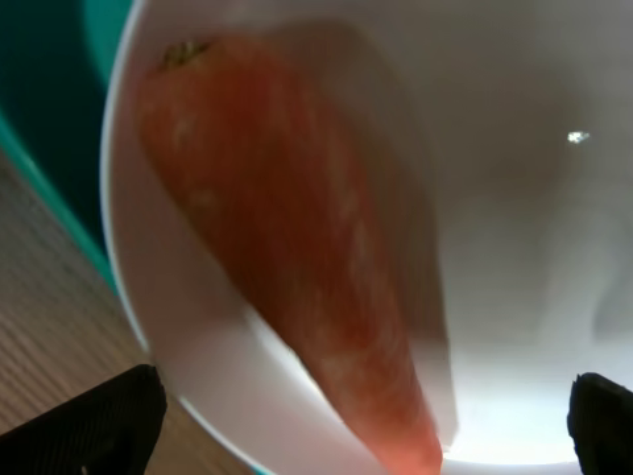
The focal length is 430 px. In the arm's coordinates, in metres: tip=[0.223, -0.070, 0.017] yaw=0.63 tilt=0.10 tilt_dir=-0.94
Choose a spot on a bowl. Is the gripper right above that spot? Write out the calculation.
Bowl: at (567, 123)
Spot straight below the gripper: (364, 383)
Offset right in the picture ≈ 0.041 m
Offset up in the picture ≈ 0.053 m
Picture right, in the arm's axes = (cos(yaw), sin(yaw)) = (cos(0.63), sin(0.63)) = (0.808, 0.589)
Picture up, in the arm's axes = (-sin(yaw), cos(yaw)) = (-0.589, 0.808)
Move = offset right × picture right + offset up × picture up = 0.041 × (0.808, 0.589) + 0.053 × (-0.589, 0.808) = (0.002, 0.067) m
New position = tip + move = (0.223, -0.070) + (0.002, 0.067) = (0.225, -0.003) m
Distance to move = √(0.002² + 0.067²) = 0.067 m
Lined up (within 0.02 m)? 0.067 ≥ 0.02, so no
